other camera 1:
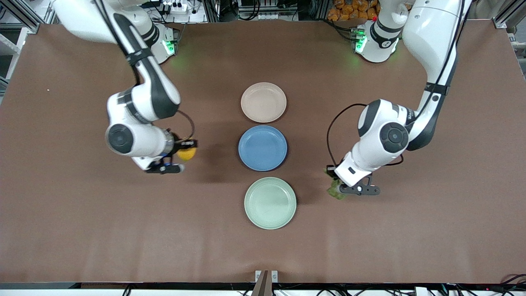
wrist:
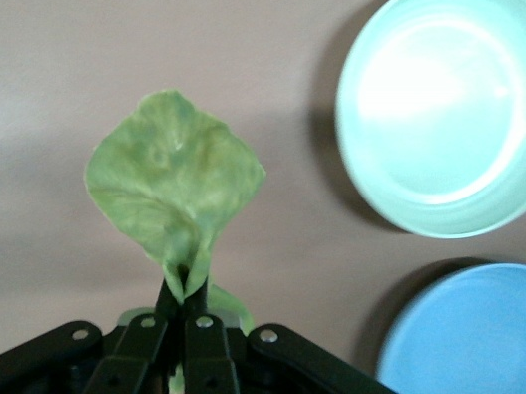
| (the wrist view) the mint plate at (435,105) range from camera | 307mm |
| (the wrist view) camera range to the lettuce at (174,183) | 149mm |
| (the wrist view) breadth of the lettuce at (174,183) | 59mm |
